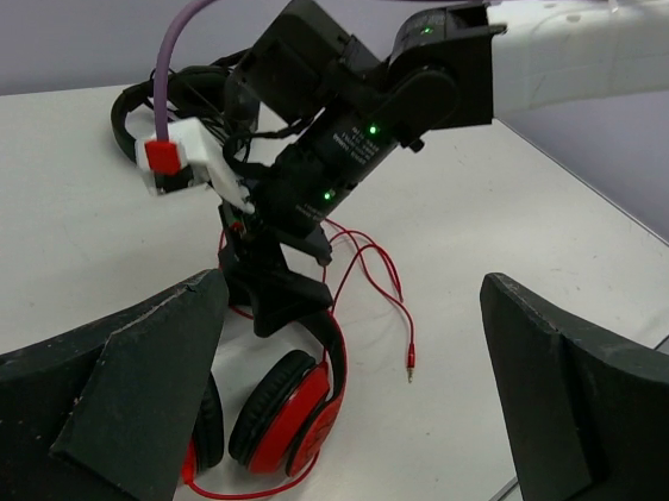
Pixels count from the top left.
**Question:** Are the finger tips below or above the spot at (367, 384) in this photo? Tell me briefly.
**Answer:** The finger tips appear above the spot at (367, 384) in the photo.

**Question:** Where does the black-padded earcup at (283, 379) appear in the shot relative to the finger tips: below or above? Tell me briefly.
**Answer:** In the shot, the black-padded earcup at (283, 379) is below the finger tips.

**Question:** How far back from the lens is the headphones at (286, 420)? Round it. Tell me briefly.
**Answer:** 31 centimetres.

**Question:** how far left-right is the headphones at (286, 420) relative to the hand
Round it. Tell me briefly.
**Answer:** 5 centimetres left or so.

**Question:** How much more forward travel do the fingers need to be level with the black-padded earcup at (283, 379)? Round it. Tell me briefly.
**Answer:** About 4 centimetres, forward only.

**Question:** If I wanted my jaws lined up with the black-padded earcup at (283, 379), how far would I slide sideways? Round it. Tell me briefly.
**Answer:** Looks like 5 centimetres left.

